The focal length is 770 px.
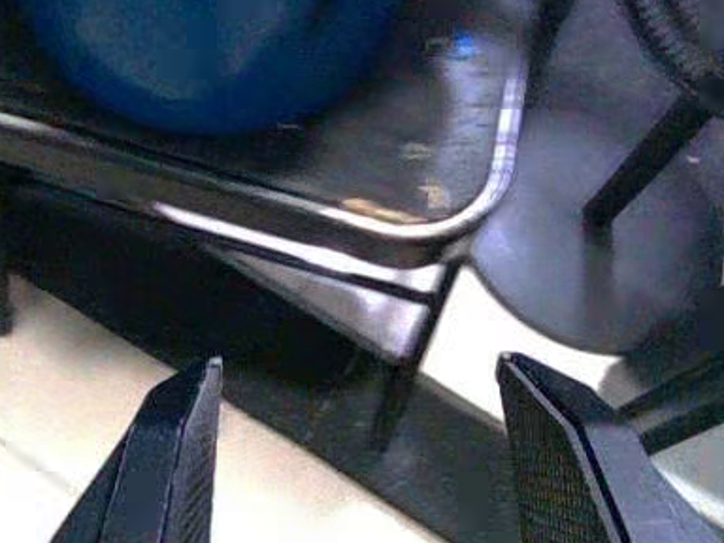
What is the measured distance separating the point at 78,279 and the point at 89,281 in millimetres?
12

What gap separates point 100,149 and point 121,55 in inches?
2.58

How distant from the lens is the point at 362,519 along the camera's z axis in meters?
0.723

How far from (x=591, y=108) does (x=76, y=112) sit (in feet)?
2.153

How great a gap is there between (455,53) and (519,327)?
383mm

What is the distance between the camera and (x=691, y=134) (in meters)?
0.759

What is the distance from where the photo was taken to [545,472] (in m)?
0.096

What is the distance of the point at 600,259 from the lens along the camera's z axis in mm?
842

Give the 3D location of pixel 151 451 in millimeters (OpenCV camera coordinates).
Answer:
(-23, 20, 83)

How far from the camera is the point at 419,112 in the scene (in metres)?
0.463

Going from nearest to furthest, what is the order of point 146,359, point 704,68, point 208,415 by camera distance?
point 208,415 → point 704,68 → point 146,359

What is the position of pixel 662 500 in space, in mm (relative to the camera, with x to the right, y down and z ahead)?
(30, 23, 80)

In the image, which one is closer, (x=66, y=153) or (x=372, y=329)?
(x=66, y=153)

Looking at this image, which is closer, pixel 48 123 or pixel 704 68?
pixel 48 123

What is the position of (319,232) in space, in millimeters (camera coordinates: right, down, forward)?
(-25, -22, 442)

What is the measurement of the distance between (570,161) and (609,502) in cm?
84.2

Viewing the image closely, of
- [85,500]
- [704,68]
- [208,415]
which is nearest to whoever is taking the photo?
[85,500]

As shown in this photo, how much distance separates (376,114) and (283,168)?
2.64 inches

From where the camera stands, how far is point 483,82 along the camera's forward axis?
47.8 cm

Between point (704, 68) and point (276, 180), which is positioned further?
point (704, 68)

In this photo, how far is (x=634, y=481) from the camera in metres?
0.082

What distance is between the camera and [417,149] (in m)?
0.451

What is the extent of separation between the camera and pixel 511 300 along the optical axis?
811 mm
